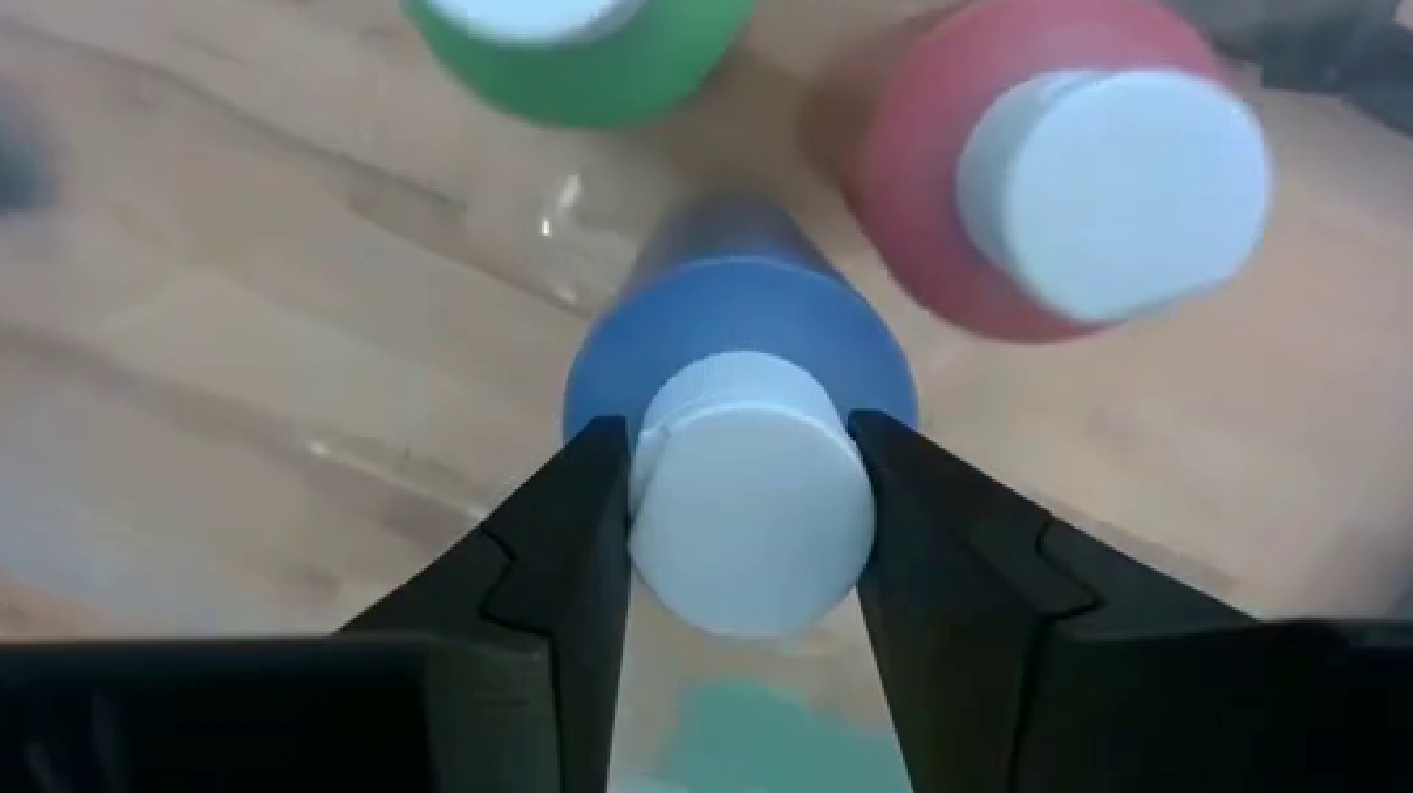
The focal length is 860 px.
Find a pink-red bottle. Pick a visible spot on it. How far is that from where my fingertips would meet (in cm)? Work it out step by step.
Where the fingertips would meet: pixel (753, 464), depth ≈ 10.9 cm
Pink-red bottle: pixel (1034, 137), depth ≈ 8.8 cm
Forward = object depth - fingertip depth = 8.8 - 10.9 = -2.1 cm
Right of the fingertips ≈ 2.7 cm
Down from the fingertips ≈ -3.7 cm
Total distance = √(forward² + right² + down²) = √((-2.1)² + 2.7² + (-3.7)²) = 5.0 cm
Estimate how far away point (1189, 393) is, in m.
0.260
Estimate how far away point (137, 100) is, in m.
0.262
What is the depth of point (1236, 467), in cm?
26.5
